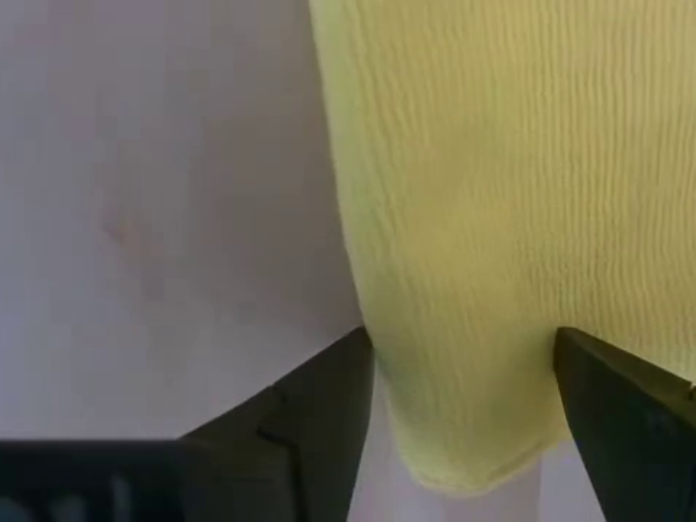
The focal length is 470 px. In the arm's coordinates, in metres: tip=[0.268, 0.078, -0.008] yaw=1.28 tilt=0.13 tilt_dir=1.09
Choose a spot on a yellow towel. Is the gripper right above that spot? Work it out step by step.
Yellow towel: pixel (608, 152)
Where the gripper would land: (466, 344)
Gap right in the picture ≈ 0.030 m
Gap up in the picture ≈ 0.042 m
Picture right, in the arm's axes = (cos(yaw), sin(yaw)) = (cos(1.28), sin(1.28)) = (0.287, 0.958)
Picture up, in the arm's axes = (-sin(yaw), cos(yaw)) = (-0.958, 0.287)
Move = gap right × picture right + gap up × picture up = 0.030 × (0.287, 0.958) + 0.042 × (-0.958, 0.287) = (-0.032, 0.041) m
New position = tip + move = (0.268, 0.078) + (-0.032, 0.041) = (0.236, 0.119) m
Length of the move = √((-0.032)² + 0.041²) = 0.052 m
Lined up (within 0.02 m)? 0.052 ≥ 0.02, so no
